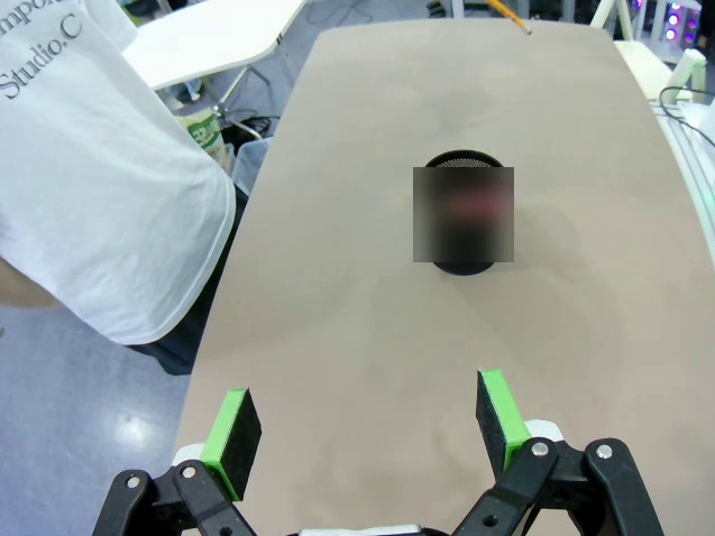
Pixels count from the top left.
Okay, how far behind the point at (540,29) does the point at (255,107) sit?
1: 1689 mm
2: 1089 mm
1: 1689 mm
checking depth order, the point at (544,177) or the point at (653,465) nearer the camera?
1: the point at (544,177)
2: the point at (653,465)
2: the point at (653,465)
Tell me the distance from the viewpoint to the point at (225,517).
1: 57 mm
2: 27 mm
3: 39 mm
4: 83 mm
4: 83 mm
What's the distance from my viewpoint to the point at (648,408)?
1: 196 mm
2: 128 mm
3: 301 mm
3: 301 mm
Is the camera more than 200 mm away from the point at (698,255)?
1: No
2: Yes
2: Yes
